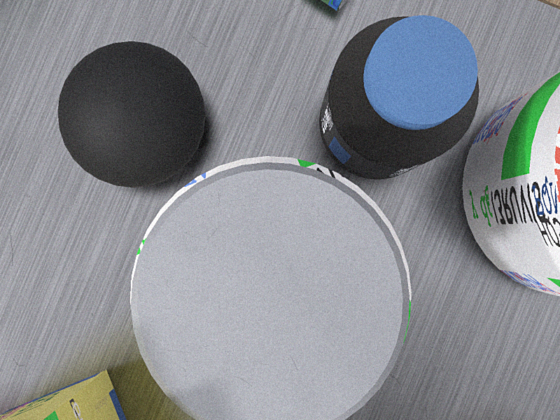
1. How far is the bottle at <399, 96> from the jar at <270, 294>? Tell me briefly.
Around 65 millimetres.
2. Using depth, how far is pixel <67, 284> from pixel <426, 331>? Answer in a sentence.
I'd say 144 millimetres.
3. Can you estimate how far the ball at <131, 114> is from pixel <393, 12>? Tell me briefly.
Close to 120 millimetres.
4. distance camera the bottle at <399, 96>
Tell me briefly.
Depth: 245 millimetres.
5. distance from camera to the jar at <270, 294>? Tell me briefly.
229 millimetres or so.
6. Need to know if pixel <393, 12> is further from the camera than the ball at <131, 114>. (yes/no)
Yes.
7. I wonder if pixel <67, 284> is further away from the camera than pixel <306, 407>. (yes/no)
Yes.
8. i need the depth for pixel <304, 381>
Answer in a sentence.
It's about 228 millimetres away.
